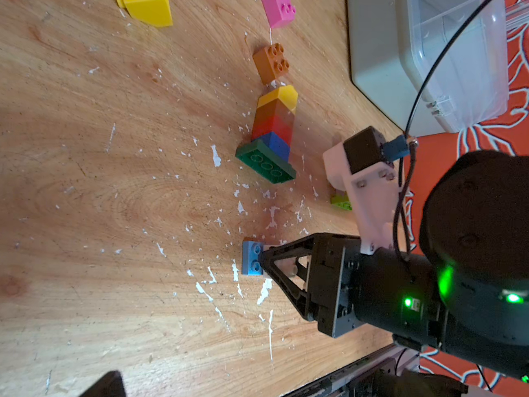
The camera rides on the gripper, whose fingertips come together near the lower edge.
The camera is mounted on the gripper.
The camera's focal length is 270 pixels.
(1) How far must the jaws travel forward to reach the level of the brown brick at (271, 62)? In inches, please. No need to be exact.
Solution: approx. 12 inches
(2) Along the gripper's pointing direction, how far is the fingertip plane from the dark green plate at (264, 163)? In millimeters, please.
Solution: approx. 219 millimeters
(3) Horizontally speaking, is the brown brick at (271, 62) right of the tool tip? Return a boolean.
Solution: true
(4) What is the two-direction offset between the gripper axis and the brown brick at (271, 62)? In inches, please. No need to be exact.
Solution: right: 1 inch, then up: 4 inches
